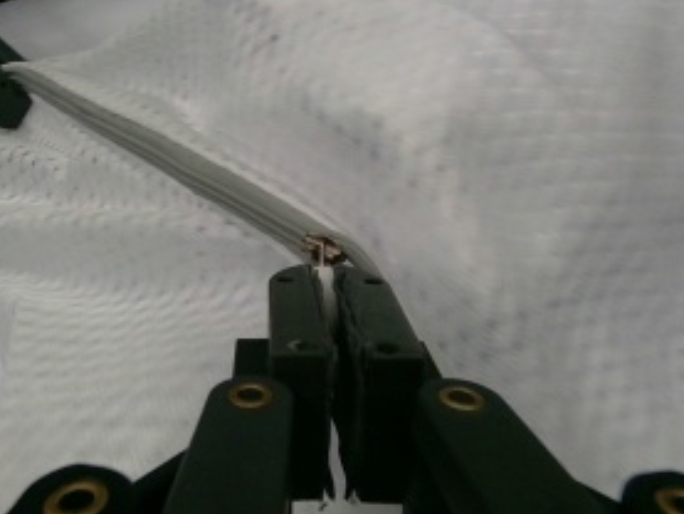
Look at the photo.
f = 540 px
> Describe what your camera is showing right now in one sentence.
My dark gripper jaws are closed around the pull of a grey zipper that runs across white fabric.
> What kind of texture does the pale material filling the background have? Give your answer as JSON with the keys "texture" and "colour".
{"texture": "fine woven or mesh-like", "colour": "white"}
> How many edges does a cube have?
A cube has 12 edges.
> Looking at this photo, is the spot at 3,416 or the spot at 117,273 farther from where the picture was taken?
The spot at 117,273 is further.
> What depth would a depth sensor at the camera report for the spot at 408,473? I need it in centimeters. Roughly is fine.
Approximately 7 cm.
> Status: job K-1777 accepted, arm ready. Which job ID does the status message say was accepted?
Job K-1777
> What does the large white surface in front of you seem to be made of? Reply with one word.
Fabric
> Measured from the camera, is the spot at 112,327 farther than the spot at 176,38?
no
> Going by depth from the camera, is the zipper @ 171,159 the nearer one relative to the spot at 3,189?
yes
